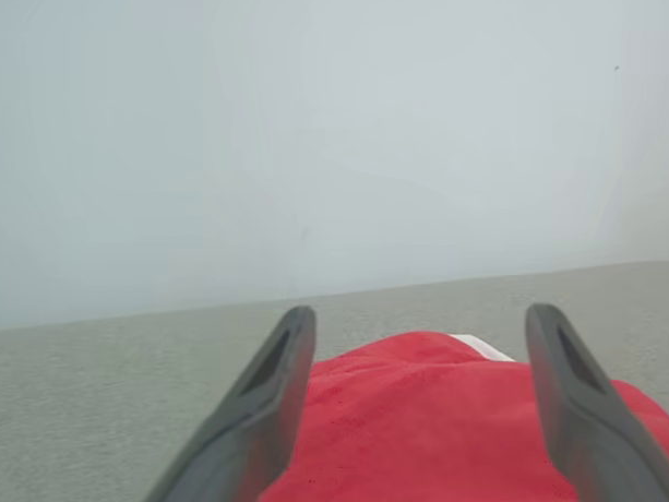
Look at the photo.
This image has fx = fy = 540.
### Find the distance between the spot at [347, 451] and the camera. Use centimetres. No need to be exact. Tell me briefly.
The spot at [347, 451] sits about 19 cm away.

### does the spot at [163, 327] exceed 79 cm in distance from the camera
Nope.

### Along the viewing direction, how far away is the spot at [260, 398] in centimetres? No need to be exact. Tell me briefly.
Somewhere near 9 cm.

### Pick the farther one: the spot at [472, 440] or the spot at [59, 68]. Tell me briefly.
The spot at [59, 68], I'd say.

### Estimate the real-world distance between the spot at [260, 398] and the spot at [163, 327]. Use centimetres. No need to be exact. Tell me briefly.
approx 31 cm

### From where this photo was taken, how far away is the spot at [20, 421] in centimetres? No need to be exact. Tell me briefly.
Roughly 28 cm.

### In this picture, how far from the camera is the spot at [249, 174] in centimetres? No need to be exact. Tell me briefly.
About 58 cm from the camera.

